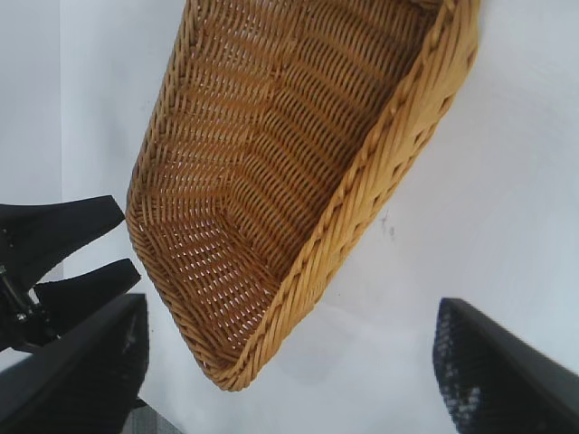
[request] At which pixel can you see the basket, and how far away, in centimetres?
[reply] <298, 163>, 34.6 cm
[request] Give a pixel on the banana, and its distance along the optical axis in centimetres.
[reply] Not in this picture.
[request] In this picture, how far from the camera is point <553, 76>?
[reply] 23.4 cm.
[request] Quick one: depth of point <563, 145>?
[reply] 23.1 cm.
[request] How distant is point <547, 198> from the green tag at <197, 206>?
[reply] No green tag in this image.
